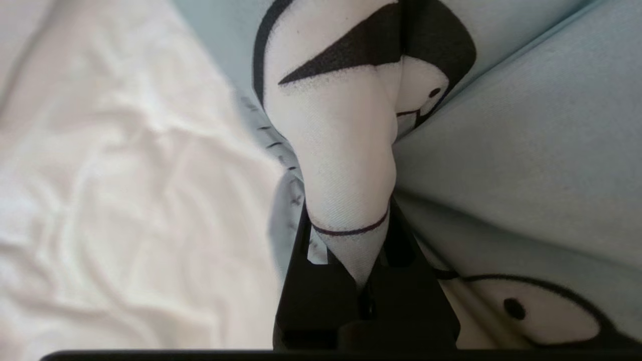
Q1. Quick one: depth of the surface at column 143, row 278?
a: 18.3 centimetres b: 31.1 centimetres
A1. b

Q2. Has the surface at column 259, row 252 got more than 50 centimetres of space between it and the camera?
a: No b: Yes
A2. a

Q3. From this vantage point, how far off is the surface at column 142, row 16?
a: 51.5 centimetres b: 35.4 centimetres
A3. b

